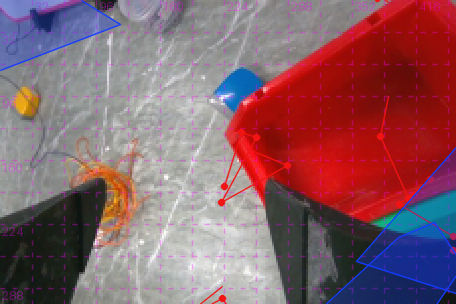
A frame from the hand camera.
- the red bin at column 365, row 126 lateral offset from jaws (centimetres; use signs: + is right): 15.9
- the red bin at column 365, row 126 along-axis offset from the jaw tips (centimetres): 9.4
